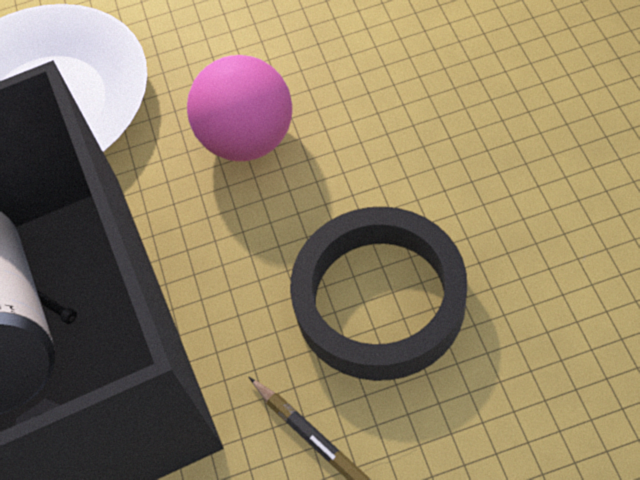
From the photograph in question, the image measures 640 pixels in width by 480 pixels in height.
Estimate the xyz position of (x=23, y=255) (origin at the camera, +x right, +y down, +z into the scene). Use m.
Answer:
(-0.171, 0.009, 0.522)

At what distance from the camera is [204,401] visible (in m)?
0.508

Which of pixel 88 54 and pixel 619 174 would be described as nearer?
pixel 619 174

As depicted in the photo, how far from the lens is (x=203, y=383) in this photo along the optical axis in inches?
20.55

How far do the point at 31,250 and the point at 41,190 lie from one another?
0.039 metres

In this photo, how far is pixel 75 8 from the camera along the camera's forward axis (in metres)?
0.651

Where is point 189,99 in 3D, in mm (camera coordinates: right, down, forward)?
(-81, -87, 561)

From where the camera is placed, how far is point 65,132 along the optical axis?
535 millimetres

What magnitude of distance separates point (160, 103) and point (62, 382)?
207 mm

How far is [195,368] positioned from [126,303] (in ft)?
0.203

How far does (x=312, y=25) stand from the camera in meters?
0.648

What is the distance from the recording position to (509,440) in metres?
0.488

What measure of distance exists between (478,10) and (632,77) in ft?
0.383

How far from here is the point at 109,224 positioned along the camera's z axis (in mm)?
438

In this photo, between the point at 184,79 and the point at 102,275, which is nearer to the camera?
the point at 102,275

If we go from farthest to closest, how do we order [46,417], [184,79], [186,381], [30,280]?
[184,79] → [30,280] → [186,381] → [46,417]

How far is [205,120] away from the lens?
1.804 feet
